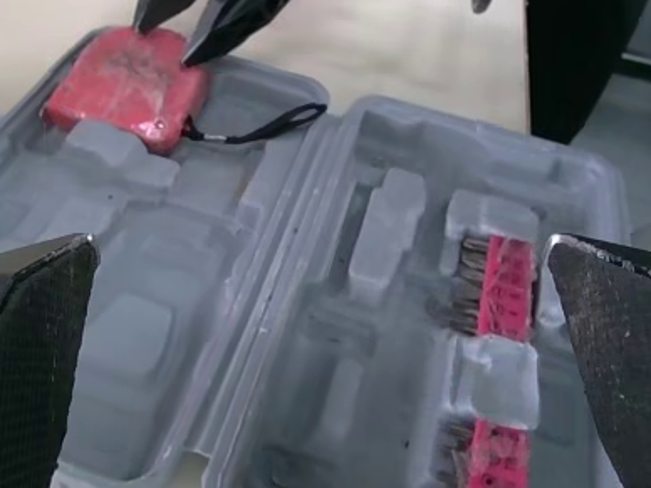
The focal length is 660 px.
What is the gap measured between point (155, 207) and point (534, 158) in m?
0.162

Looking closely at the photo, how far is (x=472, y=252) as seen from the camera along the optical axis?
0.837 feet

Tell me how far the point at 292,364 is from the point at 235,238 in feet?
0.183

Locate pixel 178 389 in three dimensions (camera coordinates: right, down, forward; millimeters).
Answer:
(-45, 45, 202)

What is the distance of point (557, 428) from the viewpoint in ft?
0.716

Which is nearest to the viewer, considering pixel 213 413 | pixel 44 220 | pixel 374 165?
pixel 213 413

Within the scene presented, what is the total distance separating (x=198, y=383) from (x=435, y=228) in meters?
0.114

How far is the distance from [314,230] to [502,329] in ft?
0.238

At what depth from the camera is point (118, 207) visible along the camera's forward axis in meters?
0.244

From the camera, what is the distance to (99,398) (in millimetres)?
195

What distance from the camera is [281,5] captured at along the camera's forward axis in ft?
0.895

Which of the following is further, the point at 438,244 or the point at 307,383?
the point at 438,244

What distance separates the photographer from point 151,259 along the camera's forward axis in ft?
0.766

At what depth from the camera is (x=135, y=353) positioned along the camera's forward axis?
20.7 cm

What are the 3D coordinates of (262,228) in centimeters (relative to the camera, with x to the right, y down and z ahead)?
(-2.3, -0.6, 24.3)

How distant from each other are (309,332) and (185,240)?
0.192 feet

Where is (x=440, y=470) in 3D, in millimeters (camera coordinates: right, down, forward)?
(33, 66, 201)

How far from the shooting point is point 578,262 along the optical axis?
101 millimetres

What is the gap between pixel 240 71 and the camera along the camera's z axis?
0.972 ft

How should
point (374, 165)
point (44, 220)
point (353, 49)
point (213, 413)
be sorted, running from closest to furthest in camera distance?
point (213, 413), point (44, 220), point (374, 165), point (353, 49)

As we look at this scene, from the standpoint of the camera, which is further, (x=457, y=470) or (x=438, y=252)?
(x=438, y=252)

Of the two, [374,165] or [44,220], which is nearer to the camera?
[44,220]

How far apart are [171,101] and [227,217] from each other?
0.193 ft
